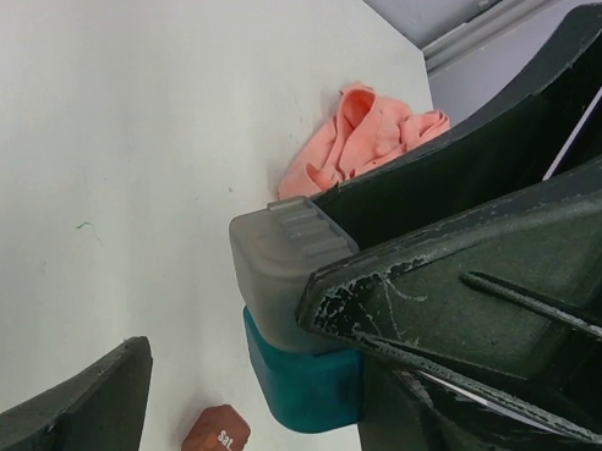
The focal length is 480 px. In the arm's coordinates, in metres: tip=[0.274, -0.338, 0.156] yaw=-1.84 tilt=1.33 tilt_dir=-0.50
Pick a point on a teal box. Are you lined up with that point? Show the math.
Teal box: pixel (304, 385)
Where the gripper would land if lowered straight down: (248, 348)
Gap right in the image: about -0.007 m, after correcting for the viewing angle (in raw pixels, the point is right of the landing spot)
Gap up in the image: about -0.016 m
Image right, in the arm's axes = (cos(yaw), sin(yaw)) = (cos(-1.84), sin(-1.84)) = (-0.266, -0.964)
Image up, in the arm's axes = (-sin(yaw), cos(yaw)) = (0.964, -0.266)
Move = gap right * image right + gap up * image up = -0.007 * (-0.266, -0.964) + (-0.016) * (0.964, -0.266) = (-0.014, 0.011) m
Goal = tip + move = (0.274, -0.338) + (-0.014, 0.011) = (0.260, -0.327) m
Length of the move = sqrt((-0.014)^2 + 0.011^2) = 0.018 m
Lined up (within 0.02 m)? 0.018 < 0.02, so yes
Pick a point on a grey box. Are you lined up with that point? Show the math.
Grey box: pixel (285, 269)
Where the gripper would land if lowered straight down: (248, 348)
Gap right in the image: about -0.027 m, after correcting for the viewing angle (in raw pixels, the point is right of the landing spot)
Gap up in the image: about 0.006 m
Image right, in the arm's axes = (cos(yaw), sin(yaw)) = (cos(-1.84), sin(-1.84)) = (-0.266, -0.964)
Image up, in the arm's axes = (-sin(yaw), cos(yaw)) = (0.964, -0.266)
Move = gap right * image right + gap up * image up = -0.027 * (-0.266, -0.964) + 0.006 * (0.964, -0.266) = (0.013, 0.024) m
Goal = tip + move = (0.274, -0.338) + (0.013, 0.024) = (0.287, -0.314) m
Length of the move = sqrt(0.013^2 + 0.024^2) = 0.027 m
Lined up (within 0.02 m)? 0.027 >= 0.02, so no
